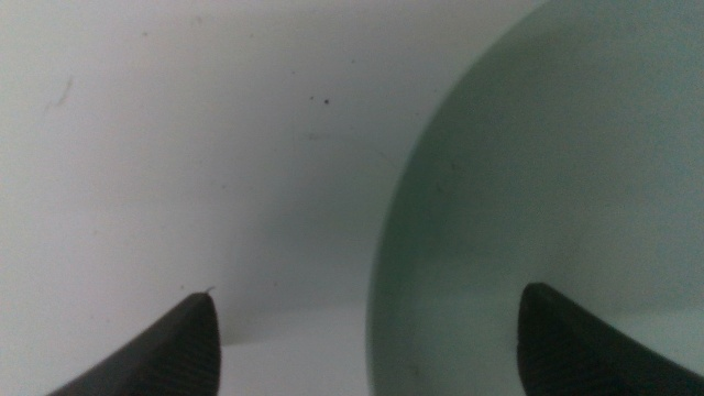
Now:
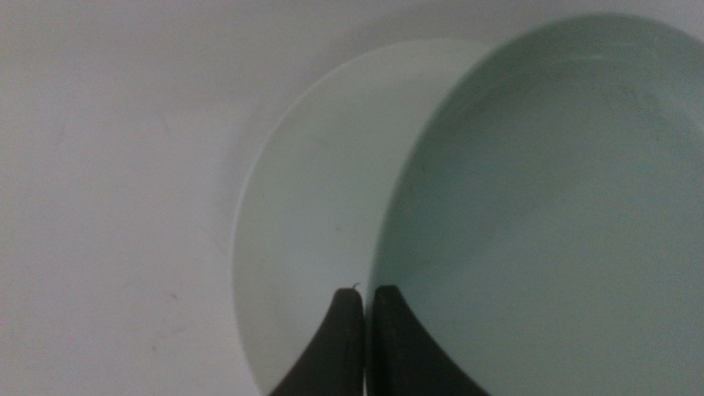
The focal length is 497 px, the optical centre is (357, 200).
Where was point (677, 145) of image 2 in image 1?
out of view
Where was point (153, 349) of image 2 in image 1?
out of view
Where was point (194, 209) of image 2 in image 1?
out of view
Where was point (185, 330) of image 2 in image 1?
out of view
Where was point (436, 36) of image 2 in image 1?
out of view
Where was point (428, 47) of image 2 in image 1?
out of view
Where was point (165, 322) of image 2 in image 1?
out of view
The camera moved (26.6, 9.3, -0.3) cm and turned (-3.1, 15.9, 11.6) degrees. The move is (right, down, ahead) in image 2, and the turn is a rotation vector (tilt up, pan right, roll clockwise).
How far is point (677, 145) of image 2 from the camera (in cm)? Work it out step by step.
Same point in image 1: out of view, so can't triangulate
Depth by eye ≈ 17.9 cm
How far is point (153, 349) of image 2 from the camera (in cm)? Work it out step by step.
Same point in image 1: out of view, so can't triangulate
Depth by eye ≈ 18.1 cm
